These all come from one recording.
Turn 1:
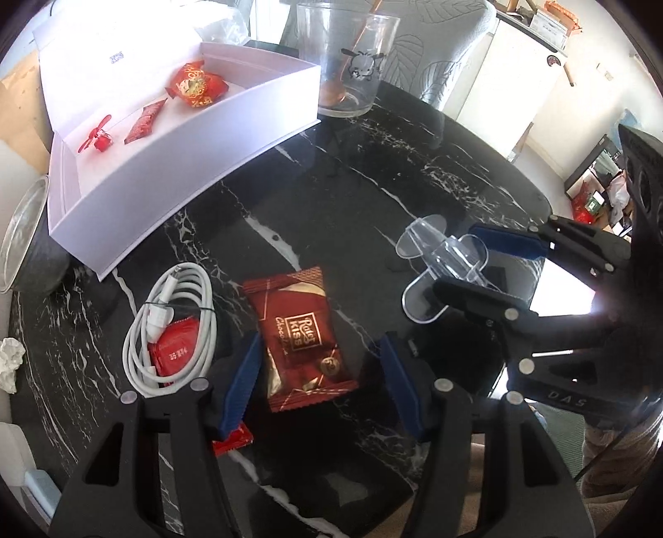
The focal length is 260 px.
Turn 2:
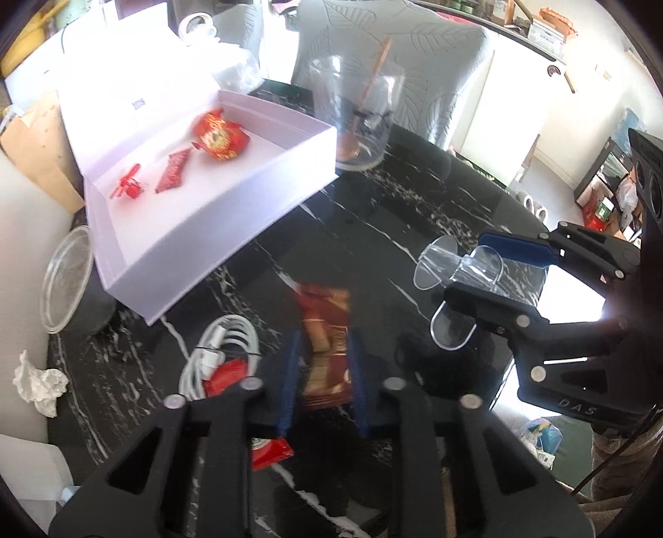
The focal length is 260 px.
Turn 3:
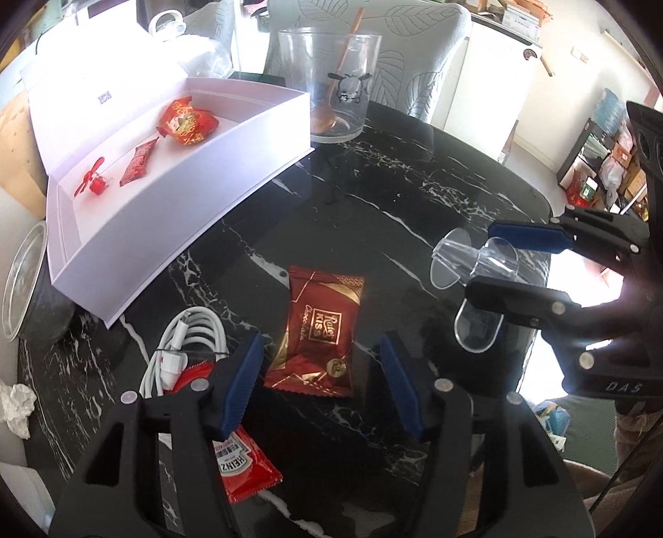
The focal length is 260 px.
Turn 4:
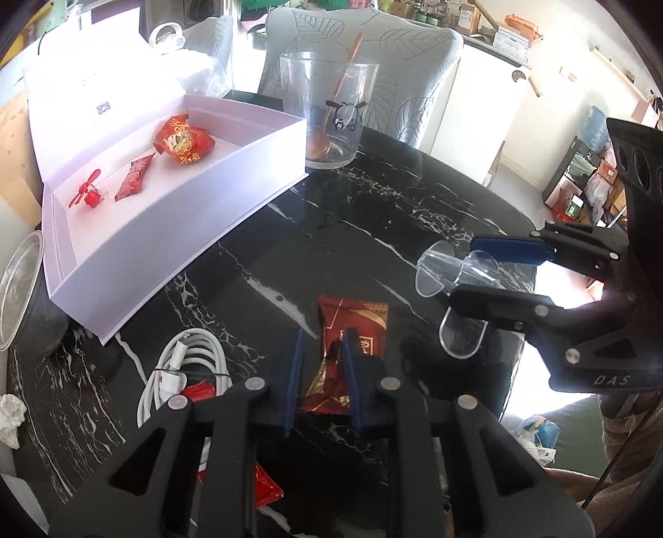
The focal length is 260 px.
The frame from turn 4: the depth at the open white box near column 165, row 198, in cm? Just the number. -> 12.0
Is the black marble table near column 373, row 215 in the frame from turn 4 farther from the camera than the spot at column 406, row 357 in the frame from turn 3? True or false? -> True
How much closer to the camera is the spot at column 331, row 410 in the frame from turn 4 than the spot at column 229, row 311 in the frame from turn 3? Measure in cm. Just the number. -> 2.8
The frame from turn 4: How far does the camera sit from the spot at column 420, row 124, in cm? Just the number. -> 38.8
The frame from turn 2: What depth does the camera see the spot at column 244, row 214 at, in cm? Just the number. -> 18.6
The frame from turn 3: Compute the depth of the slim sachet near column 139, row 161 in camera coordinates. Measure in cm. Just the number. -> 20.1
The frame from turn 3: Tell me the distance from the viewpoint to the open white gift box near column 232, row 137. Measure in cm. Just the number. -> 13.9
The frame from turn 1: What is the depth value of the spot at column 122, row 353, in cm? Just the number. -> 11.2
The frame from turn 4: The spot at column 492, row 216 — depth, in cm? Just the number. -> 22.3
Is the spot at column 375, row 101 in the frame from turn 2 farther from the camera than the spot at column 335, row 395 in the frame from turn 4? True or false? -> True
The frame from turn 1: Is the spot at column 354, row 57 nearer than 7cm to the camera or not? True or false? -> False
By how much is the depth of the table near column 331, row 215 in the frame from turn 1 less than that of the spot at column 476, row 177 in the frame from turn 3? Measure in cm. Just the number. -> 4.6
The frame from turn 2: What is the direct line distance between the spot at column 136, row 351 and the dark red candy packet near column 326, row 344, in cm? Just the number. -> 15.3
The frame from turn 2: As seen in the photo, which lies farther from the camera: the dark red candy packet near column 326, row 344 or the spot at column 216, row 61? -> spot at column 216, row 61
